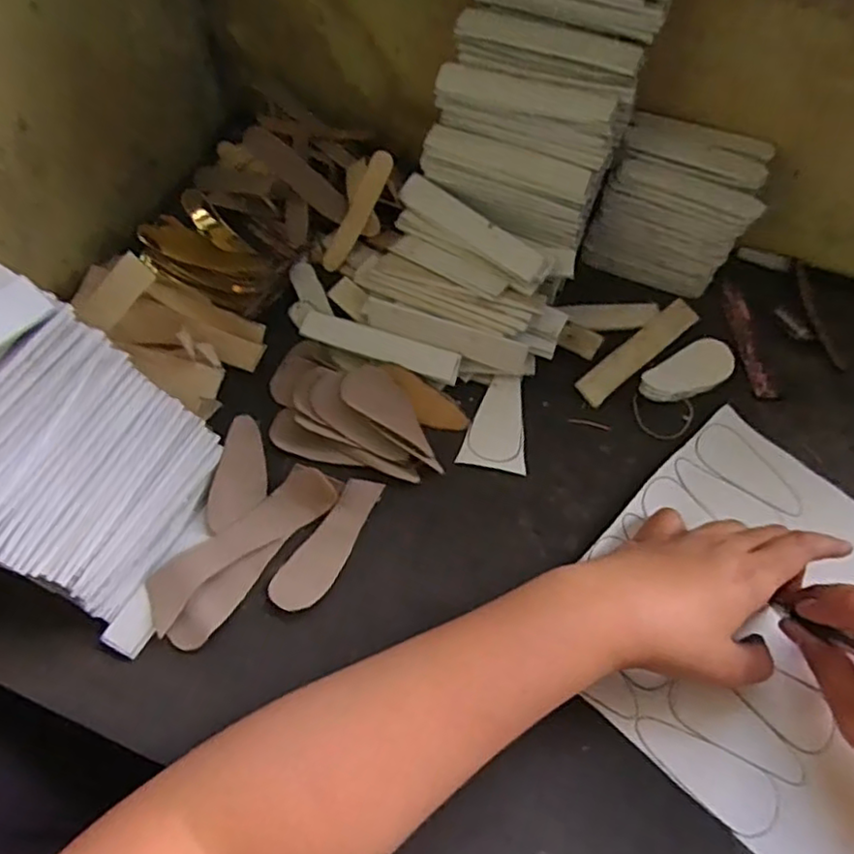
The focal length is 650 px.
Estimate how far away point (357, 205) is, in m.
0.455
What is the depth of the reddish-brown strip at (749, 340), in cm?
45.5
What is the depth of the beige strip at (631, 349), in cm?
44.3
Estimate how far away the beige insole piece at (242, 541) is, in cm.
36.7
